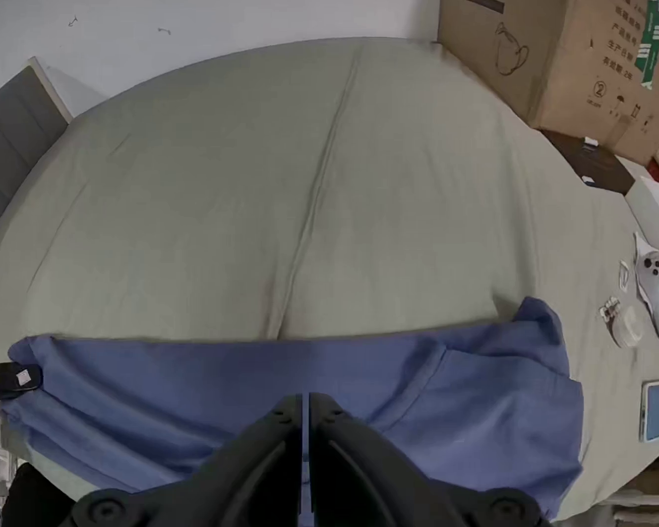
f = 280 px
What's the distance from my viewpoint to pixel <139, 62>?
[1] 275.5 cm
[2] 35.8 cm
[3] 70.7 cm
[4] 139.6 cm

[3] 70.7 cm

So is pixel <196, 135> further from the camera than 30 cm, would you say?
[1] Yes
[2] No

[1] Yes

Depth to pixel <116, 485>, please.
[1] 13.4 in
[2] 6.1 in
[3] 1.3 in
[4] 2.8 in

[2] 6.1 in

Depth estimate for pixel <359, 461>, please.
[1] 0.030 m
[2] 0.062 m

[2] 0.062 m

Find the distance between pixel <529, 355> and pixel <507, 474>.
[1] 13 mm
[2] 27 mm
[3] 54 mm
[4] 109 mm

[4] 109 mm

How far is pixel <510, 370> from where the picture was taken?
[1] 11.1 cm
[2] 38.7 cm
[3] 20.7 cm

[3] 20.7 cm

